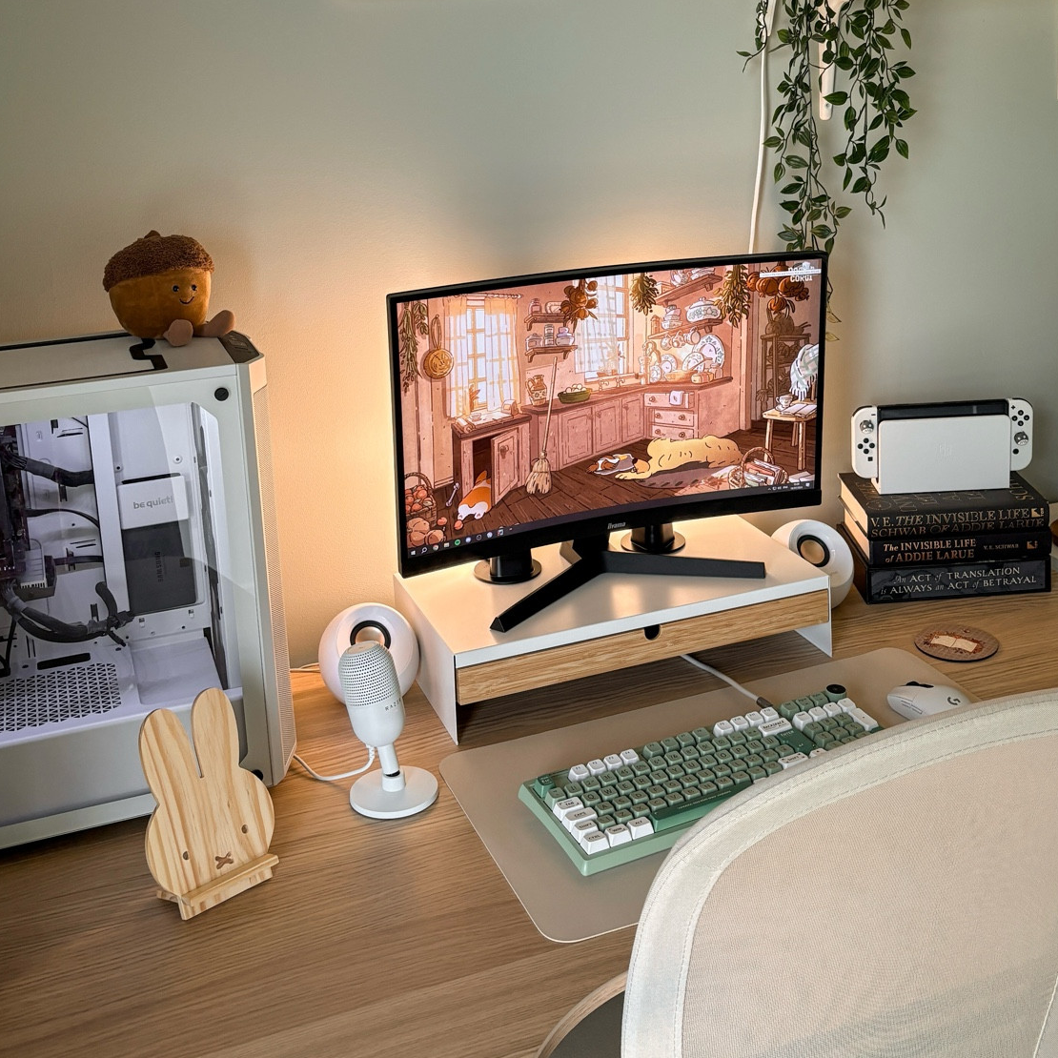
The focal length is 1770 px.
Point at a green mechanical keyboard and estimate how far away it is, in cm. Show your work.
Pixel: (681, 778)
Opposite edges: (547, 831), (860, 709)
Apparent span = √((860 - 547)² + (831 - 709)²) = 336 px
Real span ≈ 33.5 cm
Depth = focal length × real span / apparent span = 1770 × 33.5 / 336 = 176.5 cm
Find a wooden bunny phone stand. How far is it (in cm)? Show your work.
Pixel: (202, 808)
Opposite edges: (198, 696), (215, 904)
Apparent span = √((215 - 198)² + (904 - 696)²) = 209 px
Real span ≈ 19.6 cm
Depth = focal length × real span / apparent span = 1770 × 19.6 / 209 = 166.0 cm
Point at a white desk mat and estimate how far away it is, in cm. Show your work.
Pixel: (631, 728)
Opposite edges: (494, 854), (963, 671)
Apparent span = √((963 - 494)² + (854 - 671)²) = 503 px
Real span ≈ 51.5 cm
Depth = focal length × real span / apparent span = 1770 × 51.5 / 503 = 181.2 cm
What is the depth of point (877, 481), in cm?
232.1
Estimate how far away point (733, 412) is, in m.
2.129
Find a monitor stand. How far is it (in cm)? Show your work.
Pixel: (602, 560)
Opposite edges: (480, 579), (762, 564)
Apparent span = √((762 - 480)² + (579 - 564)²) = 282 px
Real span ≈ 33.3 cm
Depth = focal length × real span / apparent span = 1770 × 33.3 / 282 = 209.0 cm
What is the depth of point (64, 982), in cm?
158.2
